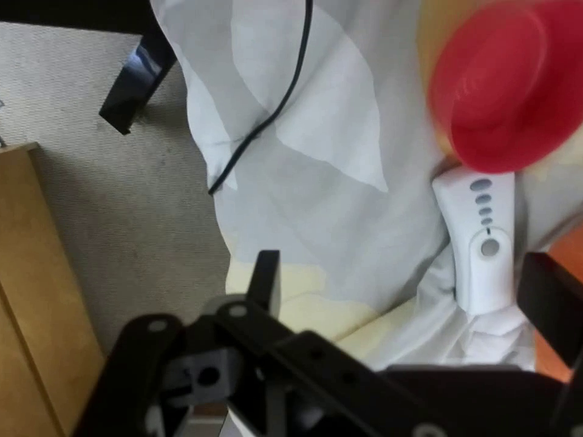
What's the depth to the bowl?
0.326 m
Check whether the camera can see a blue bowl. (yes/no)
No
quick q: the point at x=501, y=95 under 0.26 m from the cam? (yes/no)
No
